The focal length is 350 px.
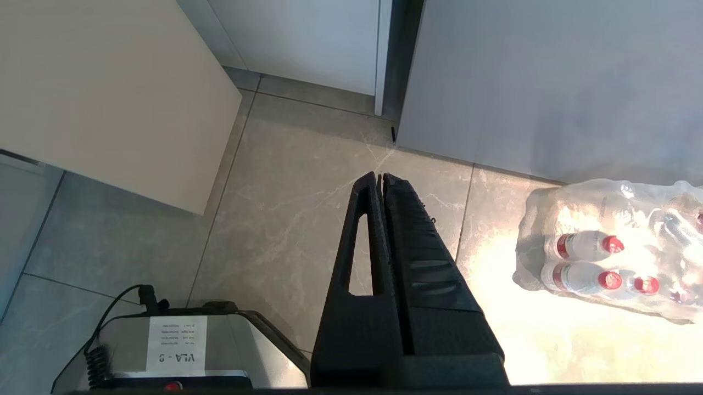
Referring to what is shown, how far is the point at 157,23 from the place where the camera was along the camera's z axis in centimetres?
51.9

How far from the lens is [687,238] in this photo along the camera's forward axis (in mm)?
603

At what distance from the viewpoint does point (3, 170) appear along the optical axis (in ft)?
2.322

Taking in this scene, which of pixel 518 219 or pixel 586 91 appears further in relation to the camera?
pixel 518 219

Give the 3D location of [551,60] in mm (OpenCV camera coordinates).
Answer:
(253, -177, 436)

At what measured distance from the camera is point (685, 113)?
0.466m

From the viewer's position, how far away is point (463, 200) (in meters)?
0.825

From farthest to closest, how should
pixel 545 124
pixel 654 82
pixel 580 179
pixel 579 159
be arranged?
pixel 580 179, pixel 579 159, pixel 545 124, pixel 654 82

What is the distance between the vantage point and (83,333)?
2.664 feet

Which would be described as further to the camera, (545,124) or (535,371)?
(535,371)

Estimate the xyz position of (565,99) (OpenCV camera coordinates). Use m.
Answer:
(0.312, -0.147, 0.504)

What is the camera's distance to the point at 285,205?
0.844 metres

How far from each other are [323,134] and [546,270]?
1.968 feet

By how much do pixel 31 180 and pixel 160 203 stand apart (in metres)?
0.260

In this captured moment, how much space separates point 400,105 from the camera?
690mm

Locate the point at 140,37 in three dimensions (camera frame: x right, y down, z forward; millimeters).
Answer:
(-300, -233, 495)

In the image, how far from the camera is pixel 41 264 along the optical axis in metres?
0.841

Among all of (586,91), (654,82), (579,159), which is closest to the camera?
(654,82)

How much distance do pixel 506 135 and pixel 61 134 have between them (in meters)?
0.677

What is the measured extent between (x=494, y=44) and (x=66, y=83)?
1.690ft

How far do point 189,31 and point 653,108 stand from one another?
0.722m

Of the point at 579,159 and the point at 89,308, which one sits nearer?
the point at 579,159

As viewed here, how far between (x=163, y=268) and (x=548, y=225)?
899 mm
